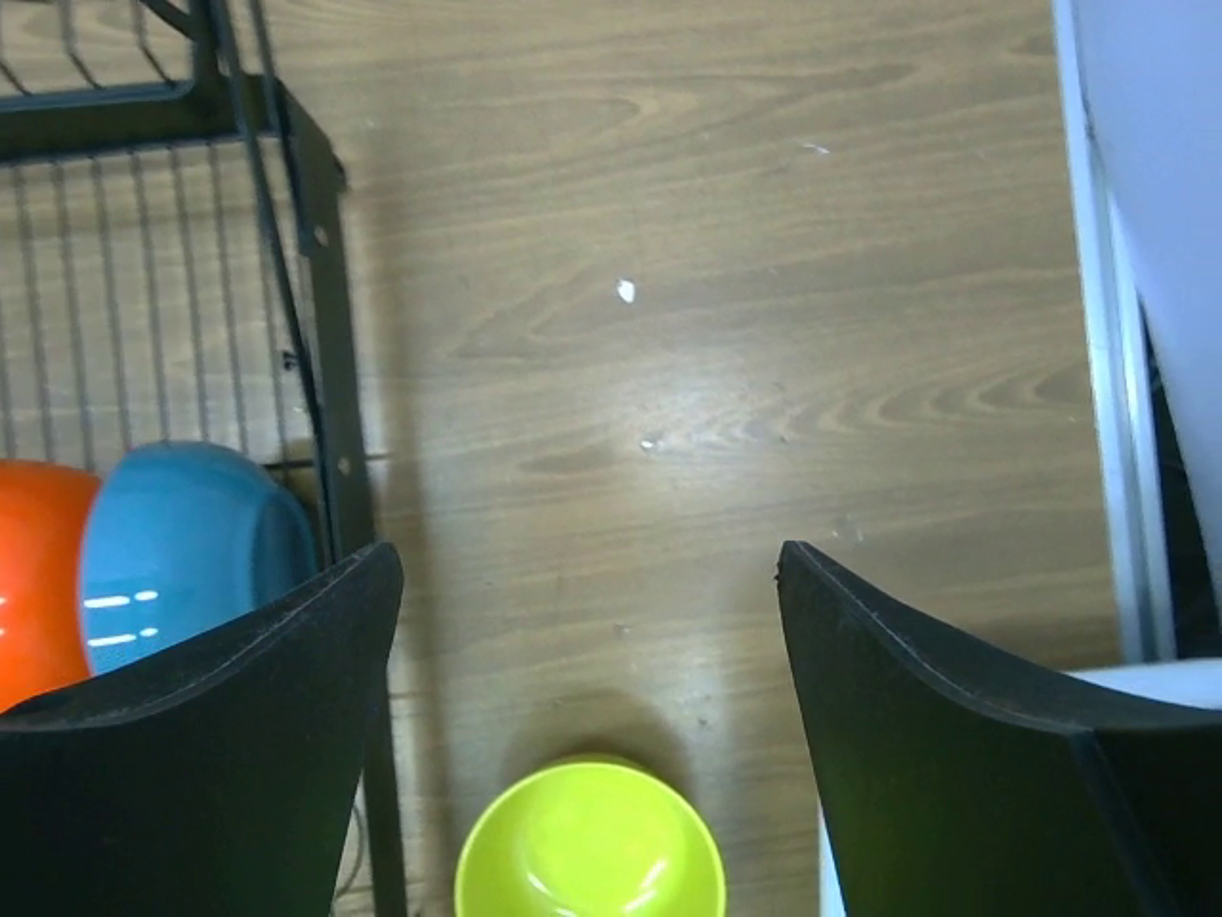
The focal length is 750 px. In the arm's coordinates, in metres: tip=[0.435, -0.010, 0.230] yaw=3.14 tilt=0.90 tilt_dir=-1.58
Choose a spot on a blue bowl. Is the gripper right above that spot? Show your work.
Blue bowl: pixel (197, 539)
Going straight down, the gripper lands at: (601, 517)
Error right in the image ≈ -0.138 m
Error up in the image ≈ -0.002 m
Image right, in the arm's axes = (cos(yaw), sin(yaw)) = (cos(3.14), sin(3.14)) = (-1.000, 0.002)
Image up, in the arm's axes = (-sin(yaw), cos(yaw)) = (-0.002, -1.000)
Move = error right · image right + error up · image up = -0.138 · (-1.000, 0.002) + (-0.002) · (-0.002, -1.000) = (0.138, 0.002) m
Target = tip + move = (0.435, -0.010) + (0.138, 0.002) = (0.573, -0.008) m
Distance to move = √(0.138² + 0.002²) = 0.138 m
Lined up (within 0.02 m)? 0.138 ≥ 0.02, so no
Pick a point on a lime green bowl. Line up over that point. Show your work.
Lime green bowl: pixel (587, 839)
Going straight down, the gripper lands at: (601, 517)
Error right in the image ≈ -0.009 m
Error up in the image ≈ -0.154 m
Image right, in the arm's axes = (cos(yaw), sin(yaw)) = (cos(3.14), sin(3.14)) = (-1.000, 0.002)
Image up, in the arm's axes = (-sin(yaw), cos(yaw)) = (-0.002, -1.000)
Move = error right · image right + error up · image up = -0.009 · (-1.000, 0.002) + (-0.154) · (-0.002, -1.000) = (0.009, 0.154) m
Target = tip + move = (0.435, -0.010) + (0.009, 0.154) = (0.444, 0.144) m
Distance to move = √(0.009² + 0.154²) = 0.154 m
Lined up to begin with (within 0.02 m)? 0.154 ≥ 0.02, so no
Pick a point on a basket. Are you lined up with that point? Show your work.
Basket: pixel (167, 172)
Going straight down, the gripper lands at: (601, 517)
Error right in the image ≈ -0.208 m
Error up in the image ≈ 0.169 m
Image right, in the arm's axes = (cos(yaw), sin(yaw)) = (cos(3.14), sin(3.14)) = (-1.000, 0.002)
Image up, in the arm's axes = (-sin(yaw), cos(yaw)) = (-0.002, -1.000)
Move = error right · image right + error up · image up = -0.208 · (-1.000, 0.002) + 0.169 · (-0.002, -1.000) = (0.208, -0.169) m
Target = tip + move = (0.435, -0.010) + (0.208, -0.169) = (0.643, -0.179) m
Distance to move = √(0.208² + (-0.169)²) = 0.268 m
Lined up (within 0.02 m)? 0.268 ≥ 0.02, so no
